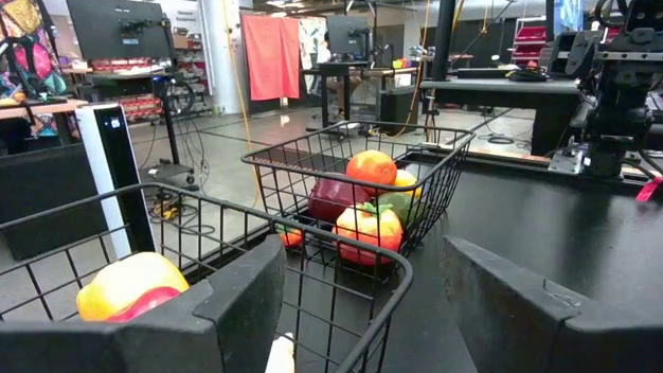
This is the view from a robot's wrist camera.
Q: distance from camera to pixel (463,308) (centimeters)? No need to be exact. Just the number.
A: 9
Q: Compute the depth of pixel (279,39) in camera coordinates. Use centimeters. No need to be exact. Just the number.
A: 548
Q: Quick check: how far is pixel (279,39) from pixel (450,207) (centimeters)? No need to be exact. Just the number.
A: 557
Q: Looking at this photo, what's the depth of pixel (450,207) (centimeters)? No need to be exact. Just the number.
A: 54
